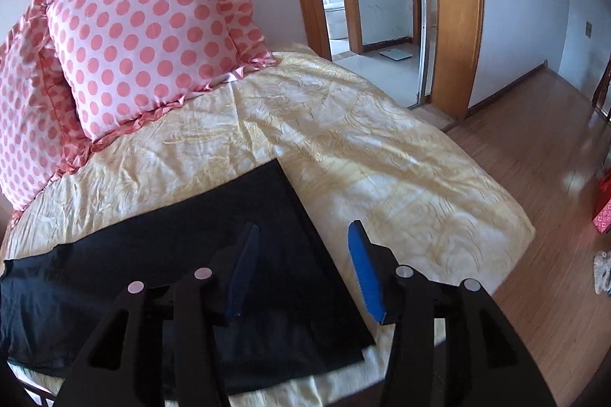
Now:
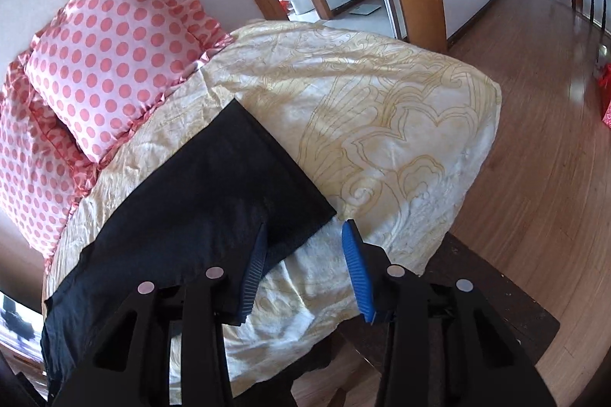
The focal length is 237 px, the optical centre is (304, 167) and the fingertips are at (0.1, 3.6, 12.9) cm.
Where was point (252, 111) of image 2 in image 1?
[294, 183]
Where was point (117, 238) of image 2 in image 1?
[102, 262]
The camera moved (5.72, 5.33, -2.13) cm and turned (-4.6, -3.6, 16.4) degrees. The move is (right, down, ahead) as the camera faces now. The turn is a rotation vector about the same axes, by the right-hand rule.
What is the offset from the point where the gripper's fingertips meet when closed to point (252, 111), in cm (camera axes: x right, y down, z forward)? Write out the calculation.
Match in image 1: (294, 183)
Lens distortion: small
With the camera's turn undone = (294, 183) rotated by (4.6, 3.6, -16.4) degrees = (311, 164)
Disparity in x = 311 - 252 = 59 px
Pixels from centre = 311 - 304 = 7 px
Depth = (focal length * move right - pixels from centre * move ahead) / disparity = (237 * 5.72 - 7 * (-2.13)) / 59 = (1355.64 - (-14.91)) / 59 = 1370.55 / 59 = 23.2 cm
Right of the camera: about -5.2 cm
Down from the camera: about -5.7 cm
Offset = (right, down, depth) - fingertips = (-5.2, -5.7, 23.2) - (0.1, 3.6, 12.9) = (-5.3, -9.3, 10.3) cm
Between the fingers? no
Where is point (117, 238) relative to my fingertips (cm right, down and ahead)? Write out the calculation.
Match in image 1: (102, 262)
Lens distortion: too large to triangulate
Estimated depth: about 19.4 cm
Right of the camera: about -20.7 cm
Down from the camera: about 7.9 cm
Offset = (right, down, depth) - fingertips = (-20.7, 7.9, 19.4) - (0.1, 3.6, 12.9) = (-20.8, 4.3, 6.5) cm
Between the fingers? no
